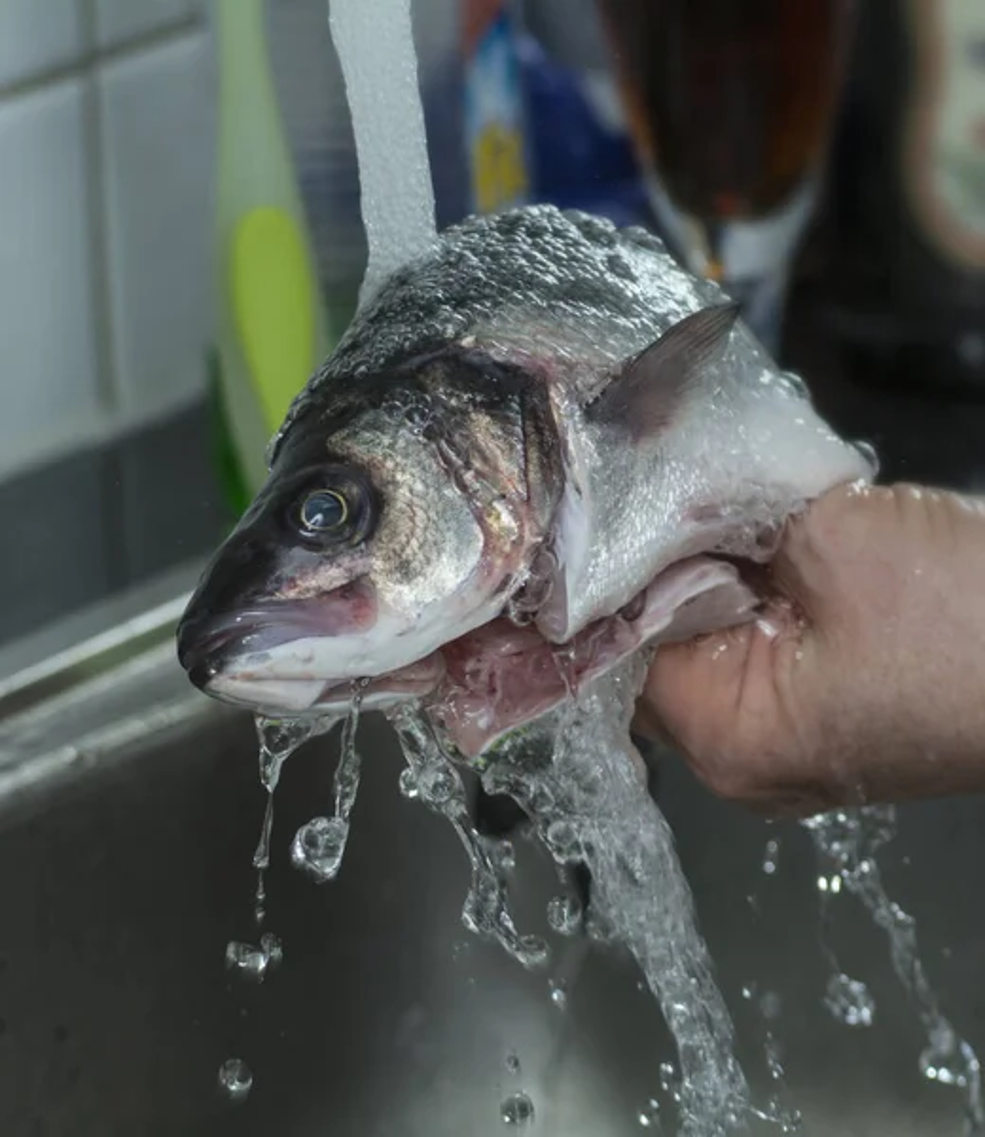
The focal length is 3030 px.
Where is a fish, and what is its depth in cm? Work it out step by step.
Location: (508, 484)
Opposite edges: (190, 671), (758, 342)
Span in pixels = sqrt((758 - 190)^2 + (671 - 342)^2) = 656 px
Physical span: about 15.0 cm
Depth = focal length * physical span / span in pixels = 3030 * 15.0 / 656 = 69.3 cm
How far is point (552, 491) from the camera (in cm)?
68.3
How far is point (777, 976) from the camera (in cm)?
94.8
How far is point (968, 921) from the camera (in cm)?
94.1
